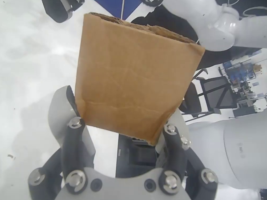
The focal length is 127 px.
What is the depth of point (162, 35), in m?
0.083
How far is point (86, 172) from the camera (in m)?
0.061
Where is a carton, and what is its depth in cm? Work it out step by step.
Position in the image: (134, 77)
Edge pixels: (78, 61), (184, 95)
Size in pixels = √((184 − 78)² + (95 − 61)²) = 111 px
Real size ≈ 7.7 cm
Distance = focal length × real size / size in pixels = 127 × 7.7 / 111 = 8.8 cm
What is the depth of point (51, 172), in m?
0.072
